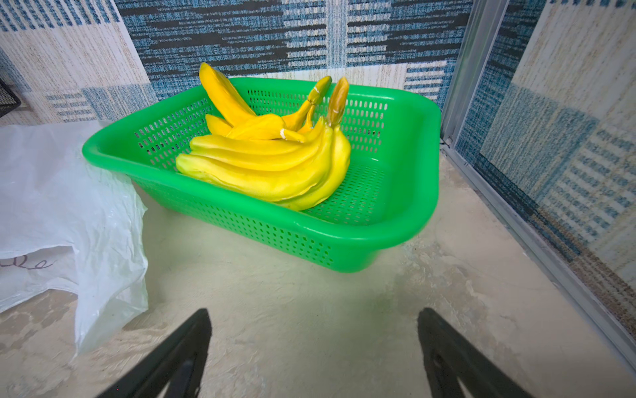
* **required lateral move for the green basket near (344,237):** right
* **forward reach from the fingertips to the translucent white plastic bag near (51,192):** 13 centimetres
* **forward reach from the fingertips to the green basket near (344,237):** 5 centimetres
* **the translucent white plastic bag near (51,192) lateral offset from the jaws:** 25 centimetres to the left
